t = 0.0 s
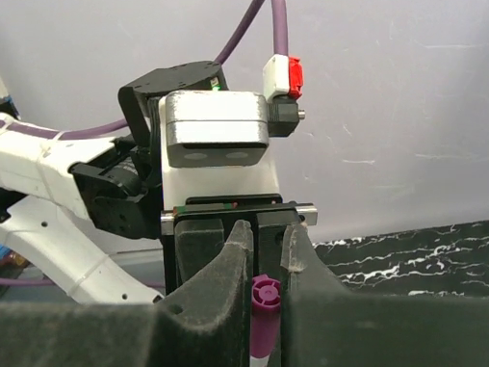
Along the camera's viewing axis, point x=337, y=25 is 59.4 cm out.
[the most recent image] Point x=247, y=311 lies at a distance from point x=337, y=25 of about 59.0 cm.
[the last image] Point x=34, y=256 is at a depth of 48.4 cm.
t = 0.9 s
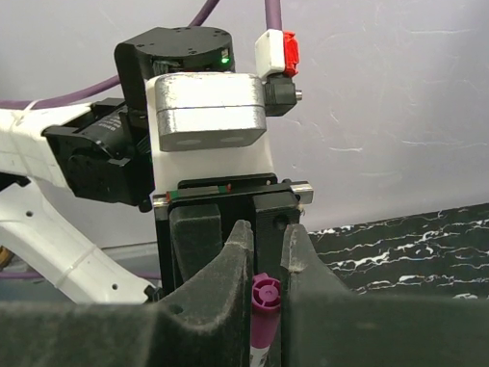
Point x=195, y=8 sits 59.6 cm from the camera.
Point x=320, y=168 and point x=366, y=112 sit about 12.8 cm from each other.
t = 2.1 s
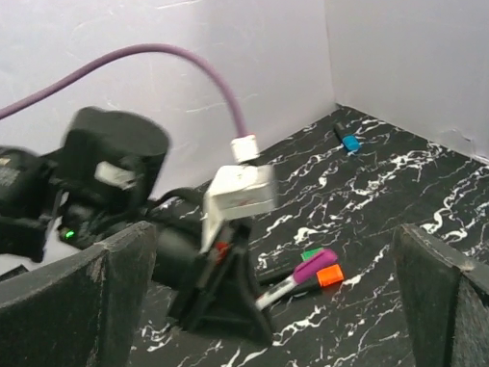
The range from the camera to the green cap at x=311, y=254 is 62.7 cm.
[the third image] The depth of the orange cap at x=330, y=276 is 57.9 cm.
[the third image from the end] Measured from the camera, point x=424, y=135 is 68.0 cm away.
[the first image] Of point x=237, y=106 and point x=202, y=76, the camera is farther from point x=202, y=76.
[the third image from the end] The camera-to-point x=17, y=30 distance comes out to 62.9 cm.
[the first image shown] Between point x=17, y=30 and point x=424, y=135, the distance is 64.2 cm.
